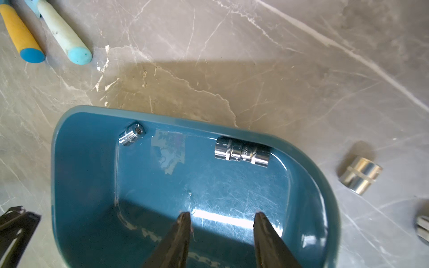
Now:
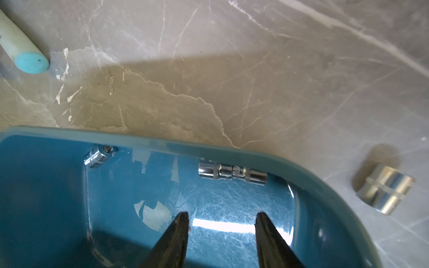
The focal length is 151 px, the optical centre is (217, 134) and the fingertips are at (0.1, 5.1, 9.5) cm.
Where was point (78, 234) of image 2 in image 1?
[107, 200]
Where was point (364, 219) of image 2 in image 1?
[344, 201]
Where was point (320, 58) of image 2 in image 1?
[318, 69]
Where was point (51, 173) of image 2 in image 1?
[93, 146]
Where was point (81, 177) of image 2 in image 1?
[114, 152]
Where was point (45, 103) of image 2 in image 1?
[85, 89]
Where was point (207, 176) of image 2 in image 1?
[220, 157]
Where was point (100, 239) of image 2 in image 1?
[124, 206]
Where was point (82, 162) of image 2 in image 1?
[116, 140]
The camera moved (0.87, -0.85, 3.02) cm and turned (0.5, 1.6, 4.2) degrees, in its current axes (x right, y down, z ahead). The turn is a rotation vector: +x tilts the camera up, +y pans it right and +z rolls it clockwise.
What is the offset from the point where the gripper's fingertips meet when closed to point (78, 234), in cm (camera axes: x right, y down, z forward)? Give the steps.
In image 1: (107, 200)
Lens distortion: small
With the camera's turn undone = (107, 200) rotated by (-0.5, -1.6, -4.2) degrees = (105, 211)
Parallax in x = 105 - 78 = 27 px
Pixels from centre = 105 - 217 = -112 px
Depth = (focal length * move right - pixels from centre * move ahead) / parallax = (151 * 0.87 - (-112) * 3.02) / 27 = (131.37 - (-338.24)) / 27 = 469.61 / 27 = 17.4 cm
Right of the camera: about -16.1 cm
Down from the camera: about 10.7 cm
Offset = (right, down, depth) - fingertips = (-16.1, 10.7, 17.4) - (0.1, 5.1, 9.5) = (-16.2, 5.6, 7.9) cm
Between the fingers? no
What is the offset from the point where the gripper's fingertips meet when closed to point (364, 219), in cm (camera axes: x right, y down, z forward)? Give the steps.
In image 1: (344, 201)
Lens distortion: small
With the camera's turn undone = (344, 201) rotated by (-0.5, -1.6, -4.2) degrees = (342, 192)
Parallax in y = 192 - 219 = -27 px
Pixels from centre = 192 - 134 = 58 px
Depth = (focal length * move down - pixels from centre * move ahead) / parallax = (151 * (-0.85) - 58 * 3.02) / (-27) = (-128.35 - 175.16) / (-27) = -303.51 / (-27) = 11.2 cm
Right of the camera: about 11.0 cm
Down from the camera: about 5.9 cm
Offset = (right, down, depth) - fingertips = (11.0, 5.9, 11.2) - (0.1, 5.1, 9.5) = (10.9, 0.8, 1.7) cm
Between the fingers? no
